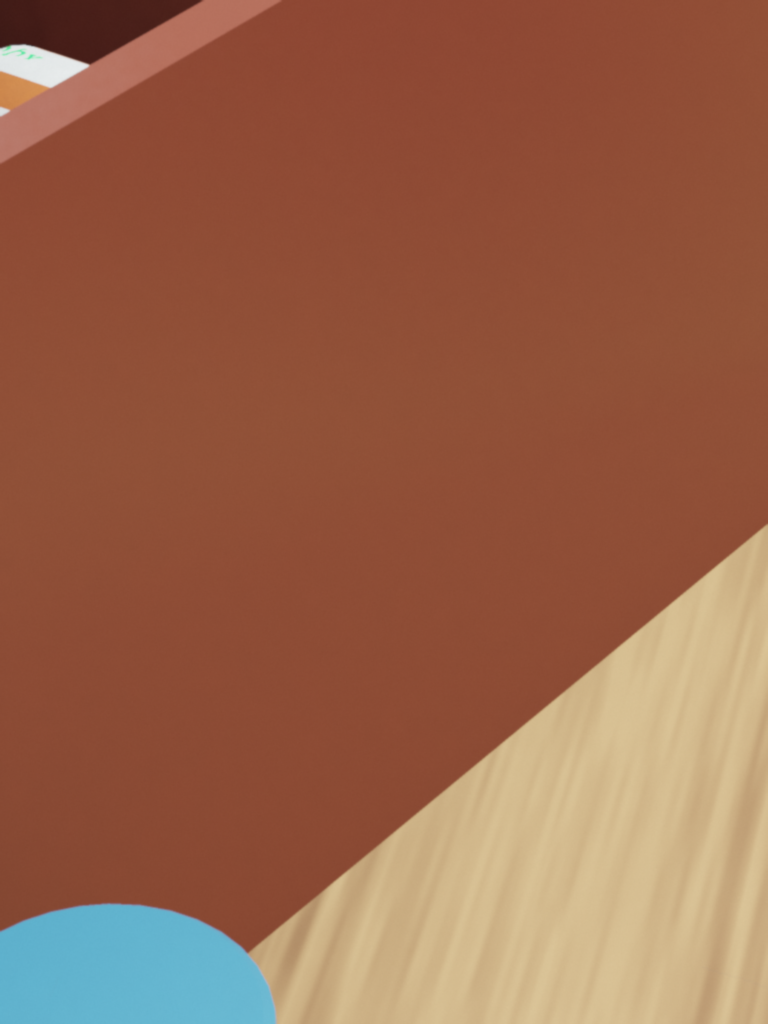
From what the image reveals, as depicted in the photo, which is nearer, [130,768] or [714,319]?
[130,768]

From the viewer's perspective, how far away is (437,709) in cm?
72.8

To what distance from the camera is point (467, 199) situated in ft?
2.17

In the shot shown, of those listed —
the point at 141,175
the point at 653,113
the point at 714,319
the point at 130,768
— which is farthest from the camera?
the point at 714,319

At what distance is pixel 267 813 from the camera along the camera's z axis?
27.19 inches

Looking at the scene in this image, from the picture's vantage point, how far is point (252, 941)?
70.5 cm

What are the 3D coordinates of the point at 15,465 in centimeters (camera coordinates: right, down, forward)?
(-6.8, -0.9, 58.5)

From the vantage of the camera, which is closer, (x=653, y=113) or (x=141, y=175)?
(x=141, y=175)

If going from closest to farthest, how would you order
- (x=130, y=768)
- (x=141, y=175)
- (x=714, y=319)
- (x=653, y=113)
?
(x=141, y=175), (x=130, y=768), (x=653, y=113), (x=714, y=319)

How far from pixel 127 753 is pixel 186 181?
4.83 inches

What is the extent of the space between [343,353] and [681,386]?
0.440 feet

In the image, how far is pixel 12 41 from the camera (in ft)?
3.10

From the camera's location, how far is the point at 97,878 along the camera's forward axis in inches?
25.66

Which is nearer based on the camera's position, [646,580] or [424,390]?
[424,390]

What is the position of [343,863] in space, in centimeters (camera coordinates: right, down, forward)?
(-0.9, 8.0, 72.2)

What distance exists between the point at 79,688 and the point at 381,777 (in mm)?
116

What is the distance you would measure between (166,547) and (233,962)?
101mm

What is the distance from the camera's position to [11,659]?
60.5 centimetres

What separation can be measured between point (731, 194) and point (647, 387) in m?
0.05

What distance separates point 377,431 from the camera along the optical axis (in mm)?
669

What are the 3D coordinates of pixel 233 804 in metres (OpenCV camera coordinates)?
(-0.032, 0.062, 0.679)

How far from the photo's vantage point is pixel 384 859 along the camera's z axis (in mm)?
727

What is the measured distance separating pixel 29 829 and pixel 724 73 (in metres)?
0.24
